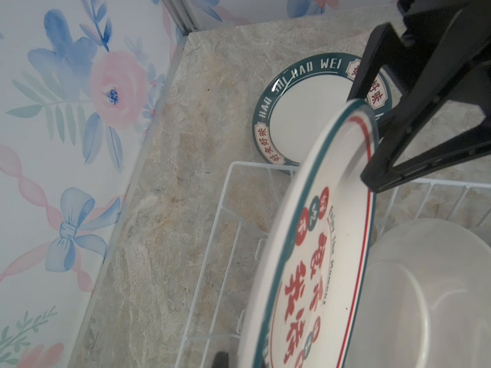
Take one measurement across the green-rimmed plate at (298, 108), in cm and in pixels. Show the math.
Actual size ≈ 19.1 cm
Opposite edges: (262, 156), (335, 52)
Size in the image = √((335 − 262)² + (156 − 52)²) = 127 px
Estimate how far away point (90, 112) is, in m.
0.455
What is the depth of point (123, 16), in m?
0.480
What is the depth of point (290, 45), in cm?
46.4
